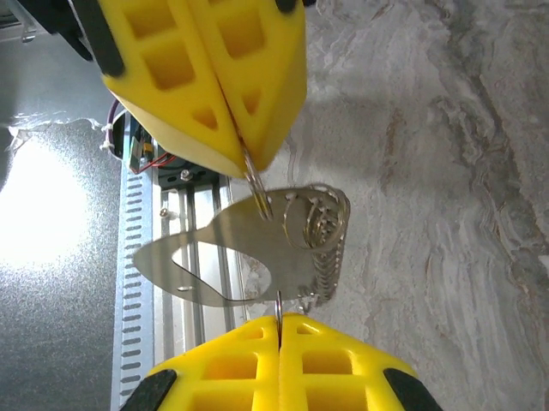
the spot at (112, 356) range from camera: 31 cm
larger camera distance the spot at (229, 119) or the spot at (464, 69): the spot at (464, 69)
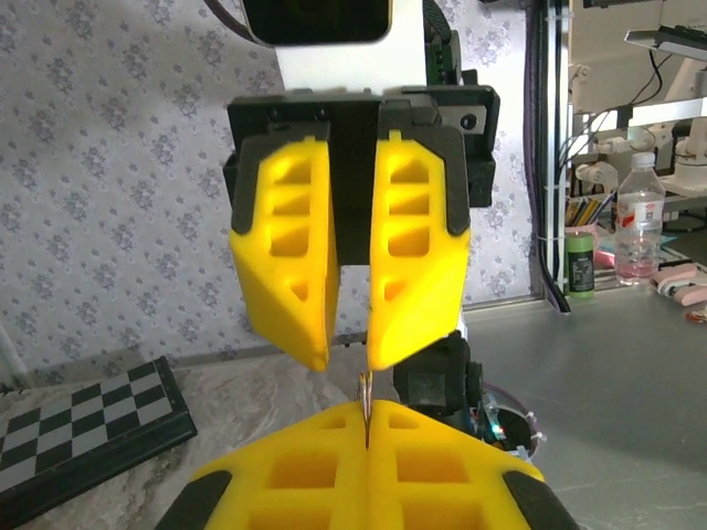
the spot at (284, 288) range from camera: 10 cm
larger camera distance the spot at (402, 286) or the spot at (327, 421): the spot at (402, 286)
